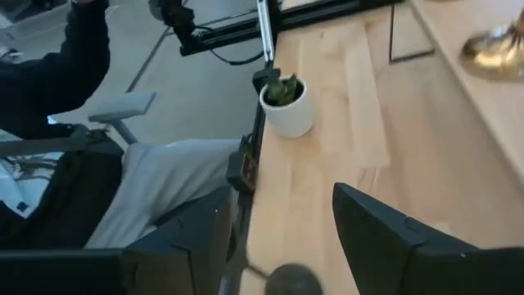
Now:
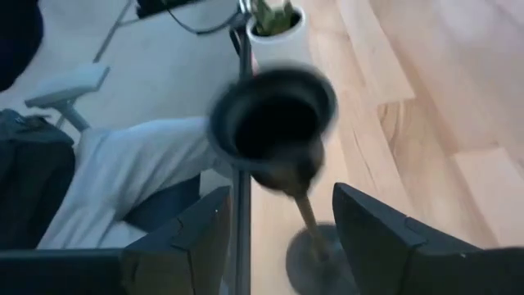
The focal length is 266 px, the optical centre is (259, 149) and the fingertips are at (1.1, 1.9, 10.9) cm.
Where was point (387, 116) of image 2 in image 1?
[364, 179]
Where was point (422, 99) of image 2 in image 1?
[394, 168]
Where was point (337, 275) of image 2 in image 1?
out of view
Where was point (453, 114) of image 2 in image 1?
[415, 185]
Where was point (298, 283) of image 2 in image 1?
out of view
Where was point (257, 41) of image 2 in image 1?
[266, 107]
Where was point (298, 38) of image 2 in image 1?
[300, 105]
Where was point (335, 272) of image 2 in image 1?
out of view
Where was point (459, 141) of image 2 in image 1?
[414, 209]
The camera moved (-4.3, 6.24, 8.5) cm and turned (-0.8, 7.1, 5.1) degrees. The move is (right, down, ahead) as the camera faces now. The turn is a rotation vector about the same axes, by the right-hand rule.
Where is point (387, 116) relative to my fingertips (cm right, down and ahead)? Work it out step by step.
In image 1: (364, 179)
Lens distortion: small
Without the rotation = (364, 179) rotated by (0.8, -7.1, -5.1) degrees = (329, 166)
Disparity in x = 329 - 387 = -58 px
Pixels from centre = 329 - 259 = 70 px
Depth = (focal length × move right - pixels from centre × move ahead) / disparity = (266 × (-4.3) - 70 × 8.5) / (-58) = (-1143.8 - 595) / (-58) = -1738.8 / (-58) = 30.0 cm
Right of the camera ≈ 14.6 cm
Down from the camera ≈ -3.7 cm
From the fingertips = (right, down, depth) - fingertips = (14.6, -3.7, 30.0) - (1.1, 1.9, 10.9) = (13.5, -5.6, 19.1) cm
If I closed now, would that point be between the fingertips? no
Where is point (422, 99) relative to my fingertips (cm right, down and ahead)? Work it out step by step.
In image 1: (394, 168)
Lens distortion: small
Without the rotation = (394, 168) rotated by (0.8, -7.1, -5.1) degrees = (356, 153)
Disparity in x = 356 - 422 = -66 px
Pixels from centre = 356 - 259 = 97 px
Depth = (focal length × move right - pixels from centre × move ahead) / disparity = (266 × (-4.3) - 97 × 8.5) / (-66) = (-1143.8 - 824.5) / (-66) = -1968.3 / (-66) = 29.8 cm
Right of the camera = (x - centre x) × depth / focal length = (422 - 259) × 29.8 / 266 = 18.3 cm
Down from the camera = (y - centre y) × depth / focal length = (99 - 149) × 29.8 / 266 = -5.6 cm
From the fingertips = (right, down, depth) - fingertips = (18.3, -5.6, 29.8) - (1.1, 1.9, 10.9) = (17.2, -7.5, 18.9) cm
If I closed now, would that point be between the fingertips? no
